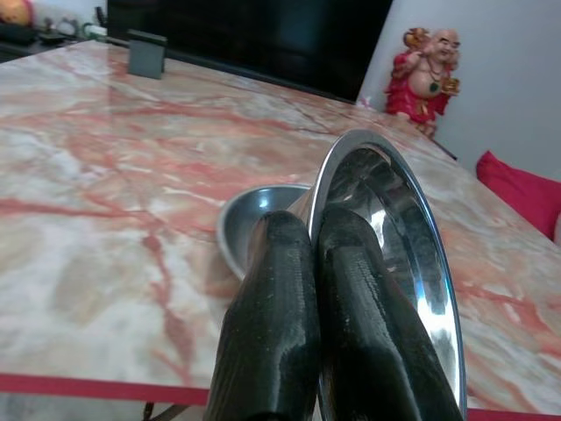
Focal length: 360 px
point (41, 286)/point (76, 196) closer to camera ... point (41, 286)
point (46, 258) depth value (cm) ... 25.0
point (108, 220) camera depth (cm) ... 30.1
